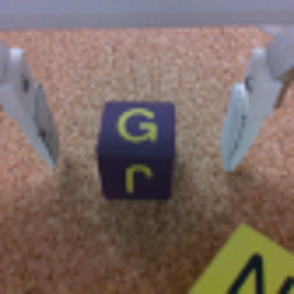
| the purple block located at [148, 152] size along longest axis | 1.7 inches. |
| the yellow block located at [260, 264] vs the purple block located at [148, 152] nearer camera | The yellow block. |
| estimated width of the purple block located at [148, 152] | 1.1 inches. |
